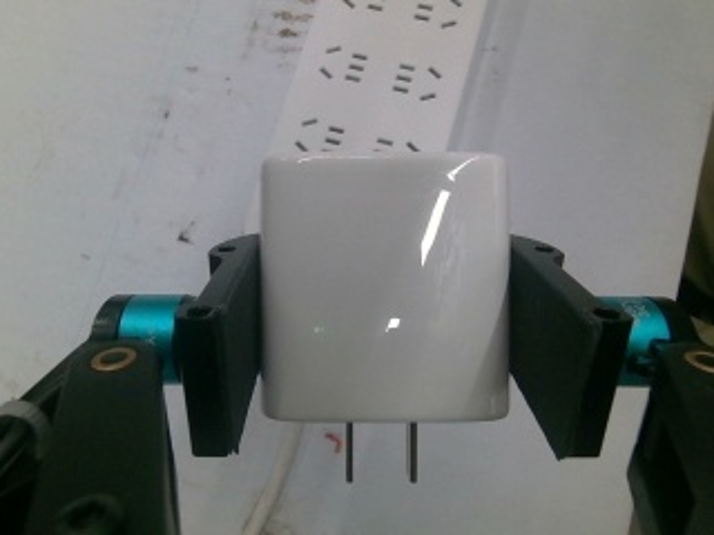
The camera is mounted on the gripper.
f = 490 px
What depth would a depth sensor at the camera report for the white charger located at (384, 299)?
94 millimetres

Farther one, the spot at pixel (476, 67) or the spot at pixel (485, 513)?
the spot at pixel (476, 67)

What depth would a depth sensor at the camera report for the spot at pixel (632, 261)?
254 millimetres

Check if the spot at pixel (516, 348) is closer to camera than the spot at pixel (404, 449). Answer yes or no.
yes

